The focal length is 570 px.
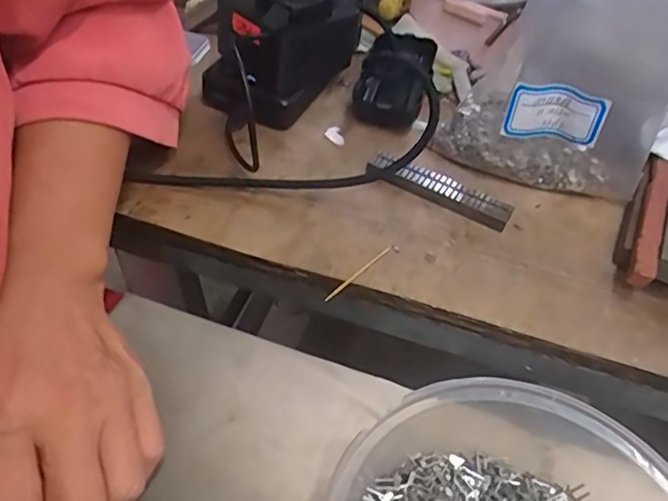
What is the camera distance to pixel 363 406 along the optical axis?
29.6 centimetres

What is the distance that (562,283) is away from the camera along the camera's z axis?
33.6 centimetres

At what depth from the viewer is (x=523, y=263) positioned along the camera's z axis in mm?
345

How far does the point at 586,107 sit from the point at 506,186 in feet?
0.246

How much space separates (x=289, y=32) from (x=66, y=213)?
18.5 centimetres

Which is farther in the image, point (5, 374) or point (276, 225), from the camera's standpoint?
point (276, 225)

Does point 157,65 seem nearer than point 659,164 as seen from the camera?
Yes

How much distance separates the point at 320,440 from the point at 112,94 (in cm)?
20.6

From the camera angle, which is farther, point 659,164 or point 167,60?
point 659,164

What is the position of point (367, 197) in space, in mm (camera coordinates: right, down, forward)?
(21, -34, 365)

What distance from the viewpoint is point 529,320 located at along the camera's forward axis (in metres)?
0.310

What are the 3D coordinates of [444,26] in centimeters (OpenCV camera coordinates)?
(9.1, -18.5, 46.8)

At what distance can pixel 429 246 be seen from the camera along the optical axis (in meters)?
0.345

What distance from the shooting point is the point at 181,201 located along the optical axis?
1.137 ft

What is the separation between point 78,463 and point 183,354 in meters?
0.106

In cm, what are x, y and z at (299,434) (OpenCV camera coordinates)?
(-1.7, 9.1, 28.0)

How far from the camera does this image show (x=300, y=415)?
0.288m

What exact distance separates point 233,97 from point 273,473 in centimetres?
25.5

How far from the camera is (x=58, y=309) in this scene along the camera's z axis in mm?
245

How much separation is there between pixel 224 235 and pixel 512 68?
0.221 meters

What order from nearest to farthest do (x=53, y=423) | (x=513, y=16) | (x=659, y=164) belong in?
(x=53, y=423) → (x=659, y=164) → (x=513, y=16)

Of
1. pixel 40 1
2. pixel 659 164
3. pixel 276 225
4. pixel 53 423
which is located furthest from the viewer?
pixel 659 164

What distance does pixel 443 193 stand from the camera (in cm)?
37.3
